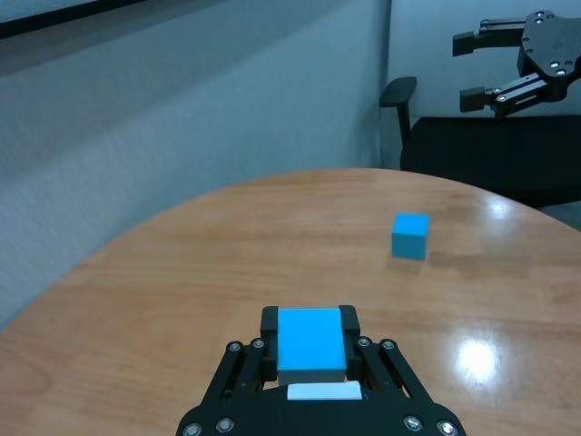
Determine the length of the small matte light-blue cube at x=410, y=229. 4.1 cm.
